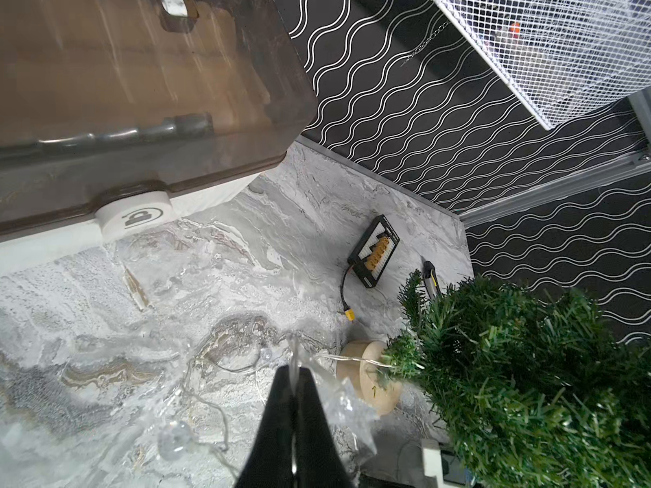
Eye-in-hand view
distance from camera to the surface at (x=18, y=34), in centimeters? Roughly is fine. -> 11 cm.
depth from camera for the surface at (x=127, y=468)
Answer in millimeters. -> 256 mm.
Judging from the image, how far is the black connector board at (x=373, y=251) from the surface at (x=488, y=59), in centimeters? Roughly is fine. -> 32 cm.
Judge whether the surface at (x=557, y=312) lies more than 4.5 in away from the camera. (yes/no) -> Yes.
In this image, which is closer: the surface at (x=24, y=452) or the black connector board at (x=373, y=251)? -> The surface at (x=24, y=452).
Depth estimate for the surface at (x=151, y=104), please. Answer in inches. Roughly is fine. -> 6 in.
